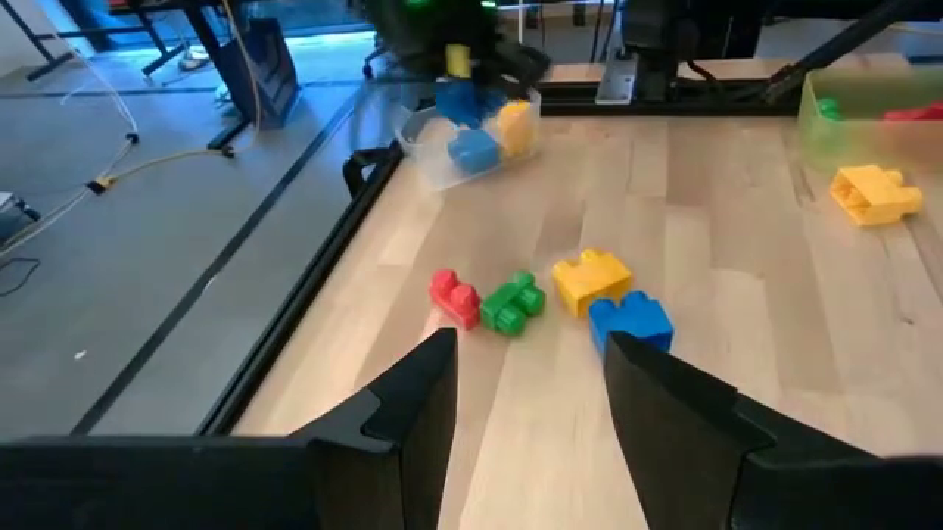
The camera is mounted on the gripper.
[request] If an object sitting exactly at the photo's centre swapped places with the blue brick at (637, 317), which way would that object move, right or left?
[reply] right
[request] If the camera pans left, will the blue brick at (637, 317) drift toward the middle of the frame?
[reply] no
